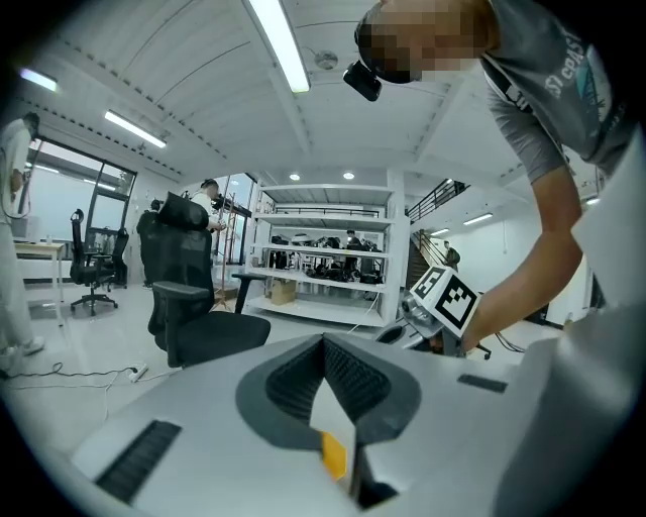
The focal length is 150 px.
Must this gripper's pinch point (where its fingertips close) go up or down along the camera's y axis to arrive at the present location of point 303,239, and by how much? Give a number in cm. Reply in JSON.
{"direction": "up", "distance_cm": 31.2}

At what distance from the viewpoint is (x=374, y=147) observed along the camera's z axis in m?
2.328

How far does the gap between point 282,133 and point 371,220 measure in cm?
215.8

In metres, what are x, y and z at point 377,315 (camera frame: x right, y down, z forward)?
(0.783, 0.844, 2.036)

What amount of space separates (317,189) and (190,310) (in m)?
1.973

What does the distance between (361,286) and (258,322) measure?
130.0cm

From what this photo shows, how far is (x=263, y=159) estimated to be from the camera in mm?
2735

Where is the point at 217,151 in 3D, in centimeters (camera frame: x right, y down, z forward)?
(-226.3, -227.0, 250.5)

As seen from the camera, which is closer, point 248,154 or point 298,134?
point 298,134

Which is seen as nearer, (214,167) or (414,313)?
(414,313)

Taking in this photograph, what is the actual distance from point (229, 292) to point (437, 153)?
15.056ft

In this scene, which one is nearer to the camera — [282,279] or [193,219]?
[193,219]

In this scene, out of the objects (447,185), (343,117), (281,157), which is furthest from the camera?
(447,185)

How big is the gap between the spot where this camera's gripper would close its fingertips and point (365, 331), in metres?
2.065

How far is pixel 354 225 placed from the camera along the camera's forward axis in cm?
216.1

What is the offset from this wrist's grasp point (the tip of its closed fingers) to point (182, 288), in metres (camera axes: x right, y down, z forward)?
(-0.450, 0.046, 0.264)

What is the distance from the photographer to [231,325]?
73.6cm

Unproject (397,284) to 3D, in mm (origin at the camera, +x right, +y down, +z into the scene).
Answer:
(1027, 376, 1951)

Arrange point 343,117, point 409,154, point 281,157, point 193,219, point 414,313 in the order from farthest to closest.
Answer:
point 281,157 → point 409,154 → point 343,117 → point 193,219 → point 414,313

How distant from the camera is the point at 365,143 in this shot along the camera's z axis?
7.411ft

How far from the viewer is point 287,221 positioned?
7.443ft

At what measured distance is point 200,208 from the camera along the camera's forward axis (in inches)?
32.05

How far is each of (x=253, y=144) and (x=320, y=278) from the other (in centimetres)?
282.6

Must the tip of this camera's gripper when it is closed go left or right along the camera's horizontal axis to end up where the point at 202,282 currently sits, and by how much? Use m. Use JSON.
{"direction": "left", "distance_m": 0.772}

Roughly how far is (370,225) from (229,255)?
662.4 cm

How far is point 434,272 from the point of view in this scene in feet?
0.649

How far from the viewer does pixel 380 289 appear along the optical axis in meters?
1.783
